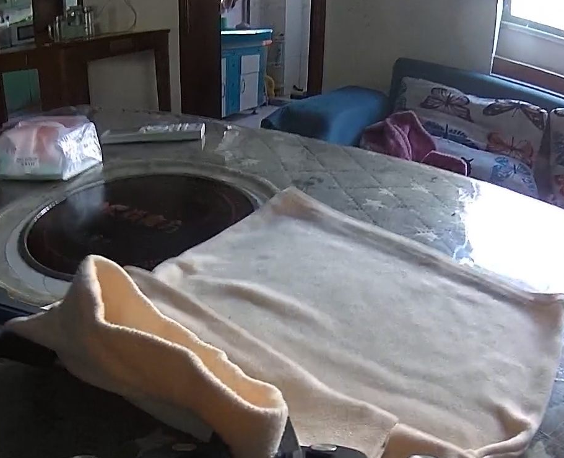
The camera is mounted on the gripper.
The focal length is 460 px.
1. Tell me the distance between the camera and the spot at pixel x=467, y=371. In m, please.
0.255m.
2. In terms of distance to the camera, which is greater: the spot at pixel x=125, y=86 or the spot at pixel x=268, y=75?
The spot at pixel x=268, y=75.
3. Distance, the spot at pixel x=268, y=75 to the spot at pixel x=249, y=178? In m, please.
3.817m.
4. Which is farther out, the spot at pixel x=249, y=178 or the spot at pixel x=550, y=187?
The spot at pixel x=550, y=187.
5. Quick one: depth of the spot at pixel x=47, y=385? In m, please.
0.232m.
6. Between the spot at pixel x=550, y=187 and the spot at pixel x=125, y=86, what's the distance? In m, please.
2.362m.
